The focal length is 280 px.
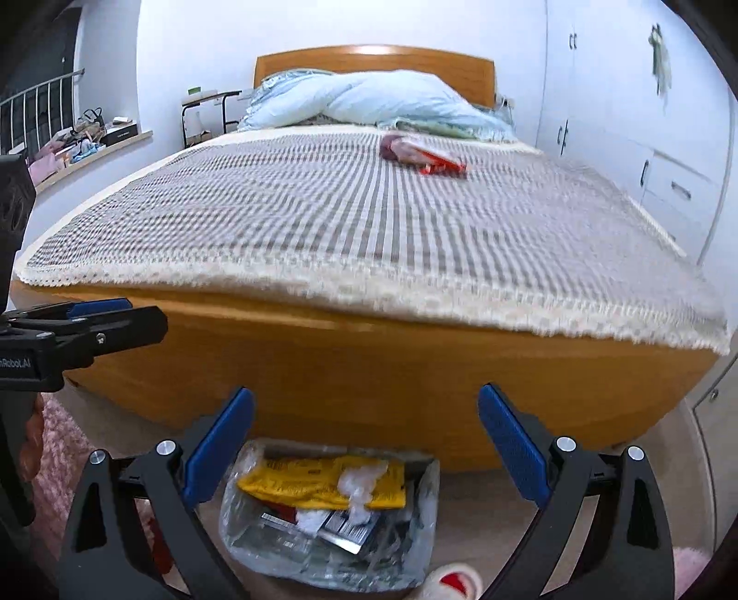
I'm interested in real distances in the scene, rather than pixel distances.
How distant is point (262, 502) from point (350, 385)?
0.261 meters

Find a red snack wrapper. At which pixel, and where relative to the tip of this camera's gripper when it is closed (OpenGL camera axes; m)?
(438, 164), offset (0.120, 0.275, -0.299)

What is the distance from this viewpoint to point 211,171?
1.558 ft

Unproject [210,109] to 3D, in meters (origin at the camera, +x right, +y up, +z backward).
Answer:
(-1.125, 1.408, -1.440)

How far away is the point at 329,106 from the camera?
3.991 ft

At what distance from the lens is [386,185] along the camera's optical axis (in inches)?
14.36

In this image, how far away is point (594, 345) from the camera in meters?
0.190

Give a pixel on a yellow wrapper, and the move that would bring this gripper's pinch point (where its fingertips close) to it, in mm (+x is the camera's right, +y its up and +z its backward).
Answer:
(318,480), offset (-63, -186, -181)

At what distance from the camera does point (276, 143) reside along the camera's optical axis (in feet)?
2.420

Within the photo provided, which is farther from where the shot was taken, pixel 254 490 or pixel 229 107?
pixel 229 107

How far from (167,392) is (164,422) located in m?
0.197

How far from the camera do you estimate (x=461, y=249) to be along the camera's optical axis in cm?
22.6

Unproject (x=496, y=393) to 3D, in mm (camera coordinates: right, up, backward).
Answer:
(50, -34, -98)

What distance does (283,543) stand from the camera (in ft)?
0.921

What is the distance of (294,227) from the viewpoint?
0.234m

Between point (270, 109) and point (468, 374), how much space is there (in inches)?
65.39

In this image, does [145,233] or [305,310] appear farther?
[145,233]

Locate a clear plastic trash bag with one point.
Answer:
(331, 521)

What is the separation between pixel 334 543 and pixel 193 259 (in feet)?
1.161
